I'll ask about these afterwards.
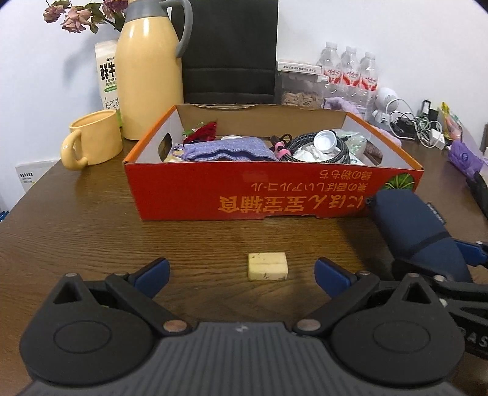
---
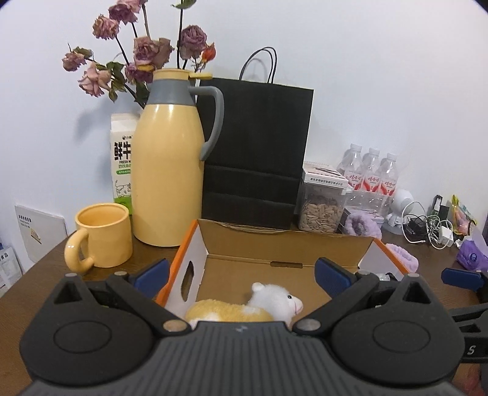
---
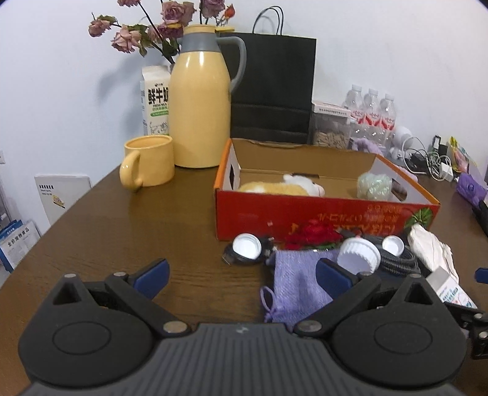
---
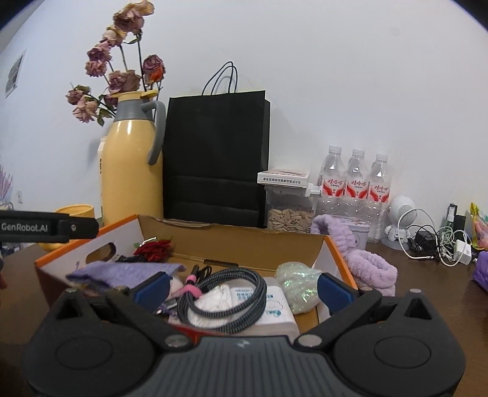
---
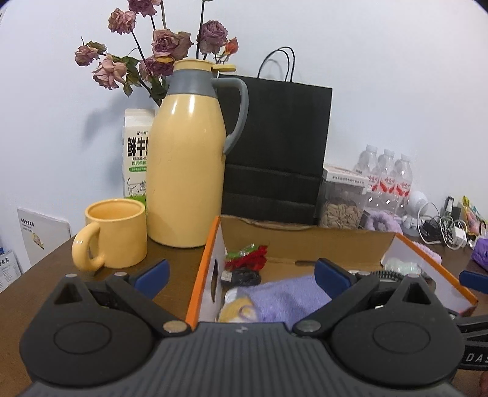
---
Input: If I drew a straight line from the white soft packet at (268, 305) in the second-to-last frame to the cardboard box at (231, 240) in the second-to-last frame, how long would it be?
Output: 16.8 cm
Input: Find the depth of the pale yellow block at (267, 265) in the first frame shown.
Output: 17.9 cm
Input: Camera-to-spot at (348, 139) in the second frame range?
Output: 57.5 cm
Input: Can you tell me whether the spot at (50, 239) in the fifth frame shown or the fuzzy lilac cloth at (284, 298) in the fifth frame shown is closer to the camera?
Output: the fuzzy lilac cloth at (284, 298) in the fifth frame shown
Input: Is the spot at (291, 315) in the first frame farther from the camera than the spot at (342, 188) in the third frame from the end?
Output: no
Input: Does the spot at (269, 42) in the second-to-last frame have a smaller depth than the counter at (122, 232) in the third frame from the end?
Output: no
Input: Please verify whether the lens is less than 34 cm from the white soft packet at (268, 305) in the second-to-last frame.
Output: yes
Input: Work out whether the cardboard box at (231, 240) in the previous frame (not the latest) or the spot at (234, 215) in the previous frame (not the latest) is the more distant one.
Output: the spot at (234, 215) in the previous frame (not the latest)
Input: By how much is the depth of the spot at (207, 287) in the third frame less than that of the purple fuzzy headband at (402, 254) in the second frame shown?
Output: 15.4 cm
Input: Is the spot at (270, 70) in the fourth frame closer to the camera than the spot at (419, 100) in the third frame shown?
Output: yes
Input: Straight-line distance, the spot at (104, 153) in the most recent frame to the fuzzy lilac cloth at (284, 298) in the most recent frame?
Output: 67.7 cm
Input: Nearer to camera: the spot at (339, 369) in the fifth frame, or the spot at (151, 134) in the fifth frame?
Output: the spot at (339, 369) in the fifth frame
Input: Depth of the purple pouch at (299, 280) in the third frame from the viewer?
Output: 17.3 cm
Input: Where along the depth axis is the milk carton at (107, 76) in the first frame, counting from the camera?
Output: 40.7 cm
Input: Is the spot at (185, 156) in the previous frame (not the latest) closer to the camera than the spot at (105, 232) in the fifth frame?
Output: no
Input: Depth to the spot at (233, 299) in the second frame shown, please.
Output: 30.3 cm
